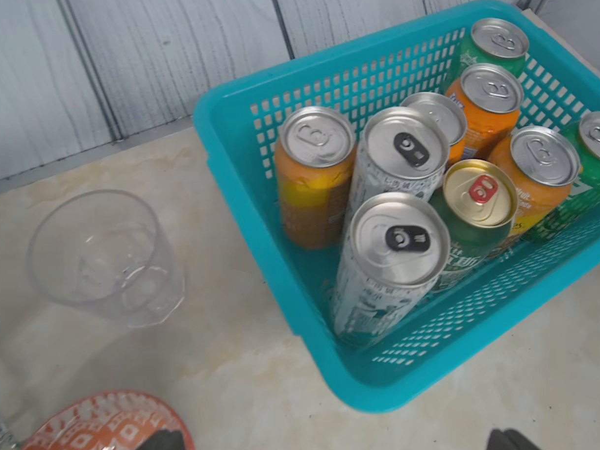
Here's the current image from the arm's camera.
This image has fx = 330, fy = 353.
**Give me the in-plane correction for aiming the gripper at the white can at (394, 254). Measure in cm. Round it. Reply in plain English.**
Jog 4 cm to the right and 1 cm up.

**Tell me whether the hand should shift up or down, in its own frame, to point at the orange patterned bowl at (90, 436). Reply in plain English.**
In the gripper's own frame, the vertical direction toward the orange patterned bowl at (90, 436) is down.

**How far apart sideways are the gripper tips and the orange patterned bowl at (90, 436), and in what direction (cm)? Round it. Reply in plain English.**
That's 16 cm to the left.

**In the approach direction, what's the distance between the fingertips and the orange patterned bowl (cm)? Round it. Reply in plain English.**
8 cm more.

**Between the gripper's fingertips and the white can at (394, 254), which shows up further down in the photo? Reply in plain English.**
In the photo, the gripper's fingertips appear further down.

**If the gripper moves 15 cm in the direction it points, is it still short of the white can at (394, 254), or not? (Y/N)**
N.

